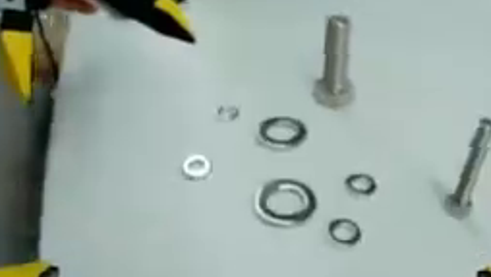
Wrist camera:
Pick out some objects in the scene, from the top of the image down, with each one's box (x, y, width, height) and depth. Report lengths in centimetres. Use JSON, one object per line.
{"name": "silver metal bolt", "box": [313, 15, 41, 93], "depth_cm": 31.0}
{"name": "metal washer", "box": [259, 116, 48, 33], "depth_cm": 31.3}
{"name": "metal washer", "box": [182, 155, 31, 25], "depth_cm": 27.3}
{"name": "metal washer", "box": [344, 172, 33, 24], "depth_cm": 25.6}
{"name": "metal washer", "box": [253, 178, 64, 49], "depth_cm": 23.9}
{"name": "metal washer", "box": [329, 219, 34, 27], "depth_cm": 22.3}

